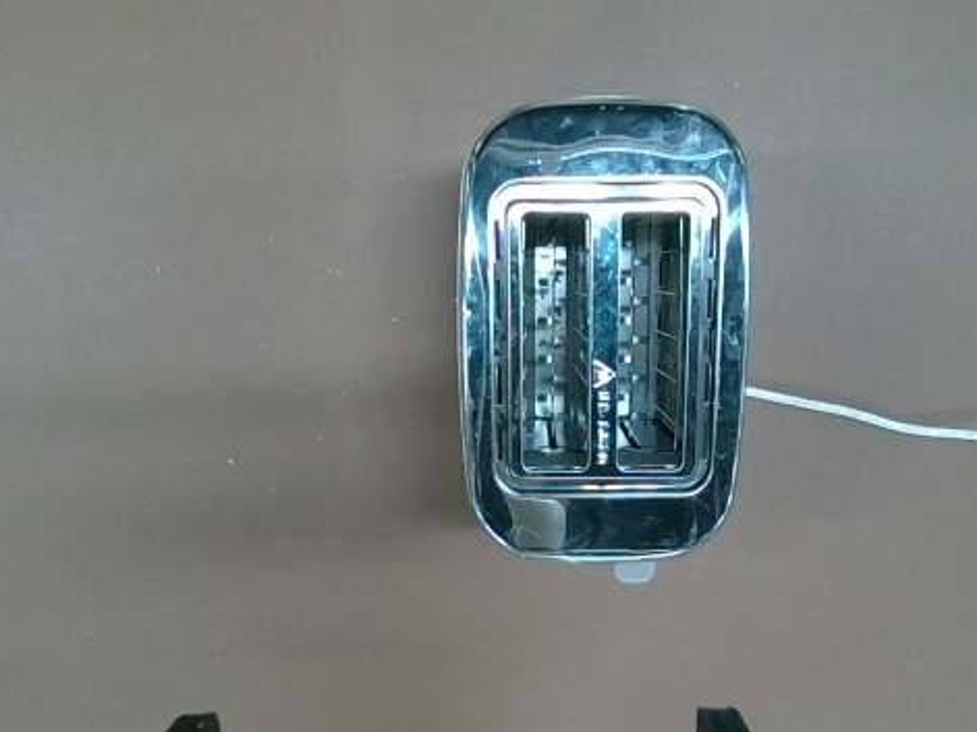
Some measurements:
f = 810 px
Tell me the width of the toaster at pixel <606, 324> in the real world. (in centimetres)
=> roughly 15 cm
